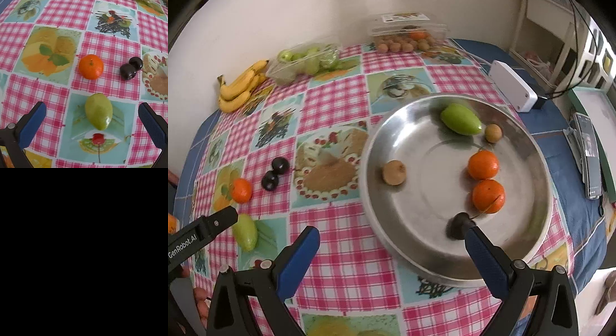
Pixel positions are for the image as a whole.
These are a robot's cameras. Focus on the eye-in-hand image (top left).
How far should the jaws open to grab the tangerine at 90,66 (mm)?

Probably around 38 millimetres.

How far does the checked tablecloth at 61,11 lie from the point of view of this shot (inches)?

Somewhere near 9.3 inches.

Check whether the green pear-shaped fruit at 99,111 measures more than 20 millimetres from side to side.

Yes.

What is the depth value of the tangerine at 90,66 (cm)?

Looks like 15.9 centimetres.

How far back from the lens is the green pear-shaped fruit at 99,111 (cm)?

Its depth is about 13.6 centimetres.

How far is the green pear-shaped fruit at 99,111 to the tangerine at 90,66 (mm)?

Around 64 millimetres, point to point.

